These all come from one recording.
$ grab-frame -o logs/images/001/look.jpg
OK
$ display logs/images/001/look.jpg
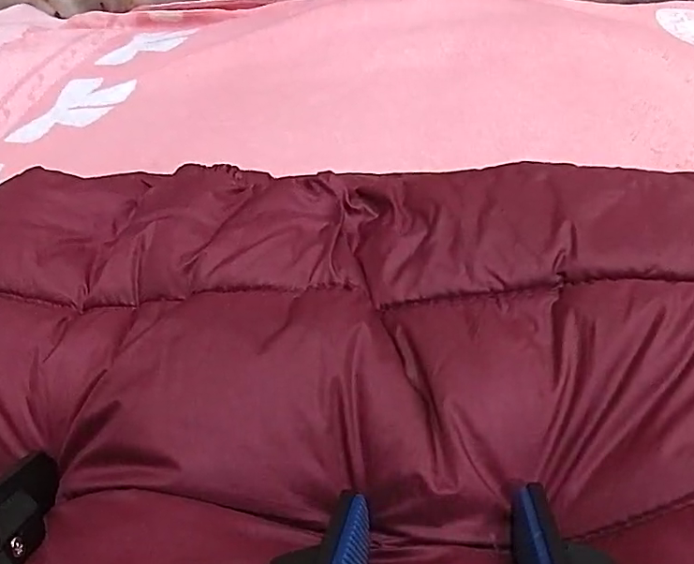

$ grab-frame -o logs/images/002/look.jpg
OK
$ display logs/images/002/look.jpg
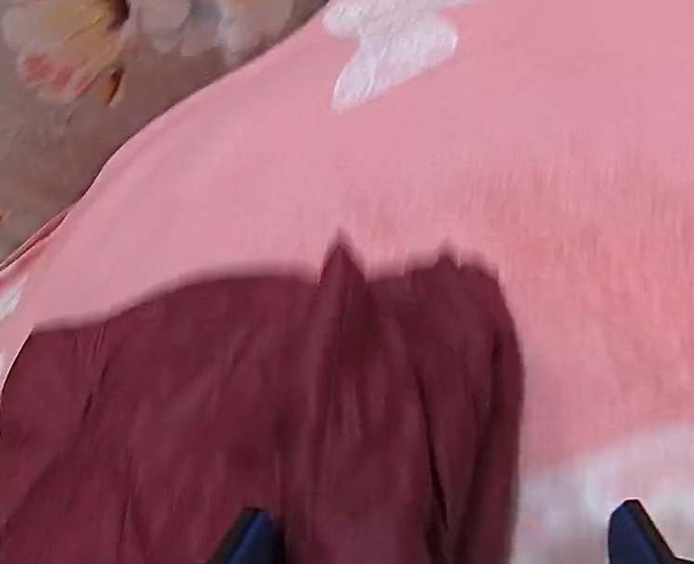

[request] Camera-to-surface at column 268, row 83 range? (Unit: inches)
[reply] 21.9
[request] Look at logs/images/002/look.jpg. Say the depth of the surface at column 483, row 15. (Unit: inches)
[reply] 15.9
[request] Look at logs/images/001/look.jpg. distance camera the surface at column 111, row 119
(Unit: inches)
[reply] 16.7
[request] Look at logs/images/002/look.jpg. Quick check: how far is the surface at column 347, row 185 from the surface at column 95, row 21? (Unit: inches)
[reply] 17.0
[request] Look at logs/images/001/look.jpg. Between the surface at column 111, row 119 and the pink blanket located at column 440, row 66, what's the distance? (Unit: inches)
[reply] 10.1
